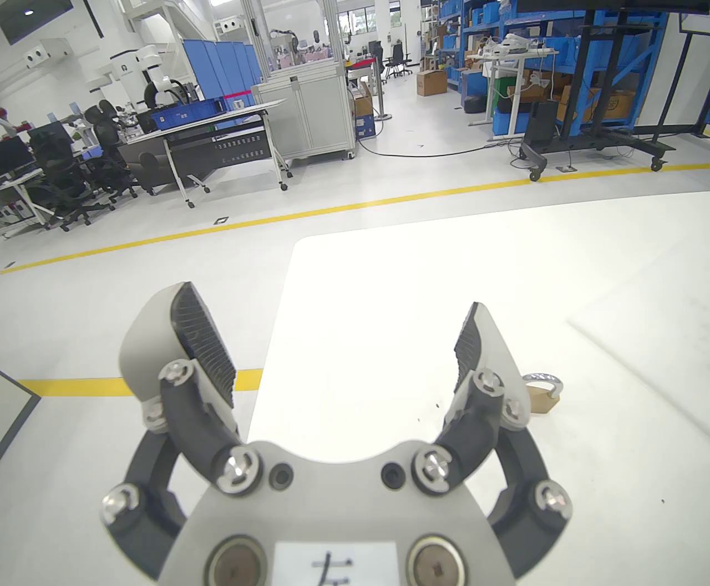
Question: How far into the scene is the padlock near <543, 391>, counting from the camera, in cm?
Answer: The padlock near <543, 391> sits about 22.4 centimetres away.

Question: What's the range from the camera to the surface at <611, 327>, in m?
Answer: 0.297 metres.

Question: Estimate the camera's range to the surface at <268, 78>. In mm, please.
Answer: The depth is 2904 millimetres.

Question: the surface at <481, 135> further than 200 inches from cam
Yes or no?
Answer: no

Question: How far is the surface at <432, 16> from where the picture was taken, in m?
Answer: I'd estimate 5.682 metres.

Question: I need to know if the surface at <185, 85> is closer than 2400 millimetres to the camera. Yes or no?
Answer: no

